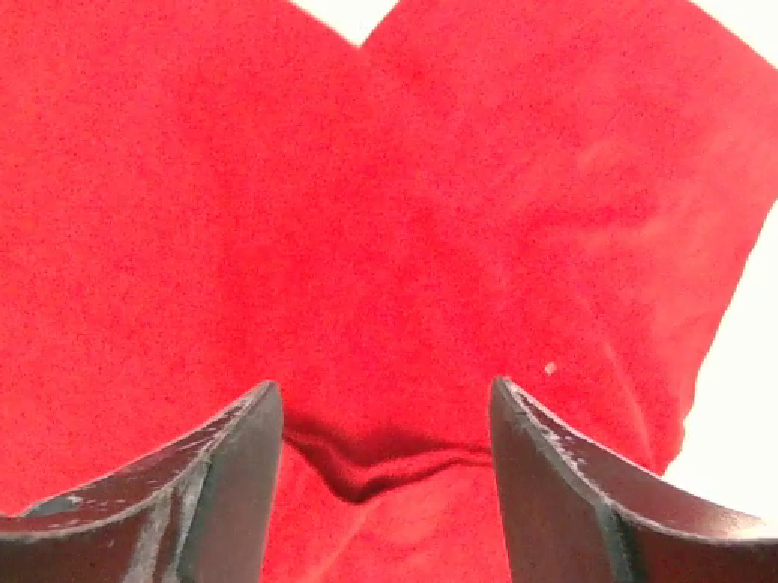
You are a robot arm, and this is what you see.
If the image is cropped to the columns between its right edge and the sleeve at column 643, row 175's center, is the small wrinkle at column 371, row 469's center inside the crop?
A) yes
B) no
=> B
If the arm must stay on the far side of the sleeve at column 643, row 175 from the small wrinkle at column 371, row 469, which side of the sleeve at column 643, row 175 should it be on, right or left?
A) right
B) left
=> A
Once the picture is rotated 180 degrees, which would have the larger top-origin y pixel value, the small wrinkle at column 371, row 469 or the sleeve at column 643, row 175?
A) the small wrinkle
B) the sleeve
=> B
